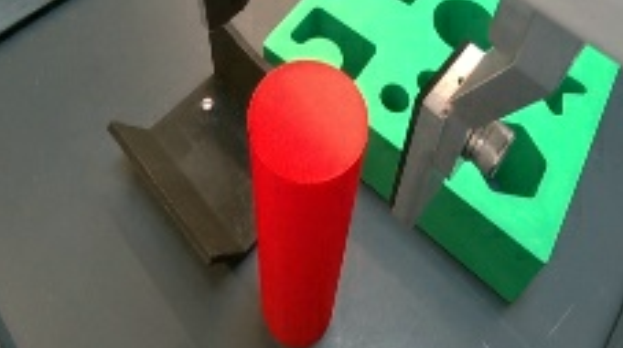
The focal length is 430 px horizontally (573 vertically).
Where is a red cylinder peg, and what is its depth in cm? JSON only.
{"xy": [303, 201], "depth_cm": 17.2}
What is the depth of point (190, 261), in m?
0.310
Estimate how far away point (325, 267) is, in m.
0.215
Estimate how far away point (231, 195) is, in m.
0.328
